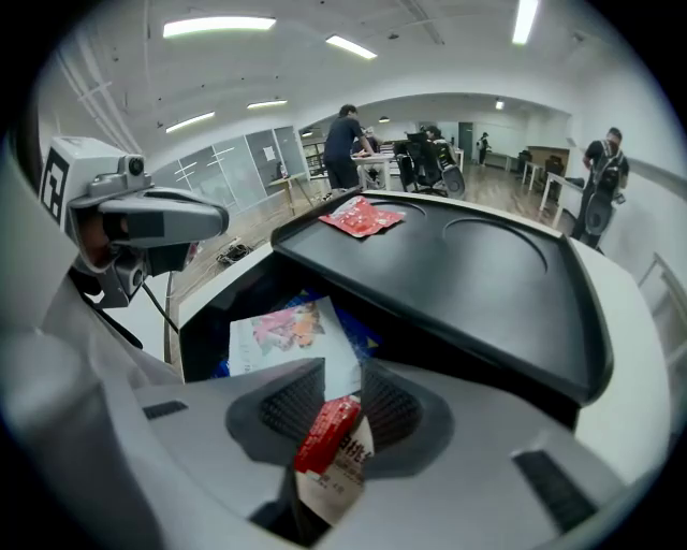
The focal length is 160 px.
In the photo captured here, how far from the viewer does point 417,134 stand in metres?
1.61

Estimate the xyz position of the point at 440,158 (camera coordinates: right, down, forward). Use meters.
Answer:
(1.319, -1.682, 1.762)

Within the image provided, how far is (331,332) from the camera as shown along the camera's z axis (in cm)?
12.0

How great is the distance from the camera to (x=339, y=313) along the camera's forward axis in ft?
0.43

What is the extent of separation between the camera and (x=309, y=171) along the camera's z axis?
15.546 ft

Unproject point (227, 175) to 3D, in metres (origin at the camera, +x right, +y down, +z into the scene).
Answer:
(-3.344, -2.915, 3.504)

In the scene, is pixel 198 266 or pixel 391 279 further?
pixel 198 266

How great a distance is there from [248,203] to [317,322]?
18.076 feet

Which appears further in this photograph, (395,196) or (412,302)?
(395,196)

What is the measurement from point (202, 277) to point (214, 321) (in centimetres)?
258.5

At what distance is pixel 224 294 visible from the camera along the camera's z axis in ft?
0.42

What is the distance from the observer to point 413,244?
0.11m

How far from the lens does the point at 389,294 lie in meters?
0.08

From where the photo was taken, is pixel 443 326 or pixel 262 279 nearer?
pixel 443 326

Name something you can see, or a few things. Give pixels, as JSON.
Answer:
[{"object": "red-and-white sachet", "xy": [322, 440]}]

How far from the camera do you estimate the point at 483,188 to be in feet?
8.47

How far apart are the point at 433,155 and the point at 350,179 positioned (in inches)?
47.47

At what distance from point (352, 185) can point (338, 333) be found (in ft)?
7.66
